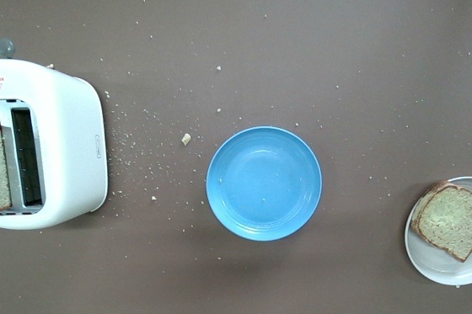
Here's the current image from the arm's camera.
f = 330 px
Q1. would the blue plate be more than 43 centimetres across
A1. no

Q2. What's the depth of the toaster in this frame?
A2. 41.5 centimetres

